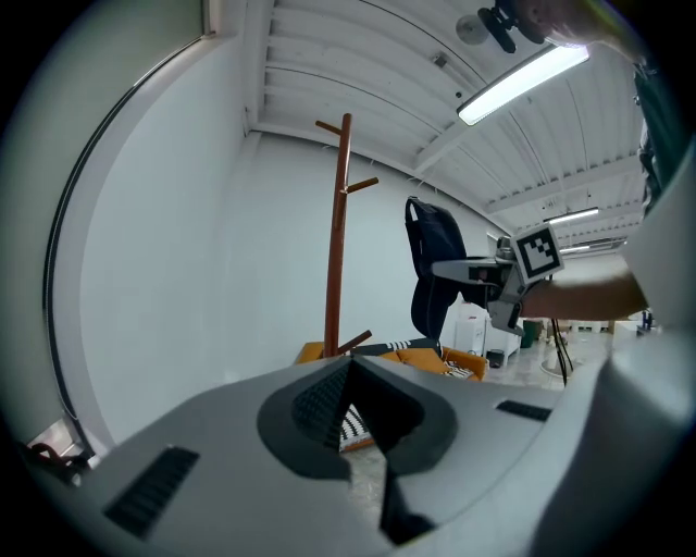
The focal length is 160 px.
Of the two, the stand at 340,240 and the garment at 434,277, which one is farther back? stand
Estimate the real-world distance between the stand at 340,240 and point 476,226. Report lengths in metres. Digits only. 3.20
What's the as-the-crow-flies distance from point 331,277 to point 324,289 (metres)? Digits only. 1.07
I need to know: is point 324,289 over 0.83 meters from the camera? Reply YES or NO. YES
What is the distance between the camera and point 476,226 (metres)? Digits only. 2.42
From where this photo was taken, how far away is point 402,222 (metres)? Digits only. 1.76
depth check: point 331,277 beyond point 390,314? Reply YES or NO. NO
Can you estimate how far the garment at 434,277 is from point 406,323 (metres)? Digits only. 1.56
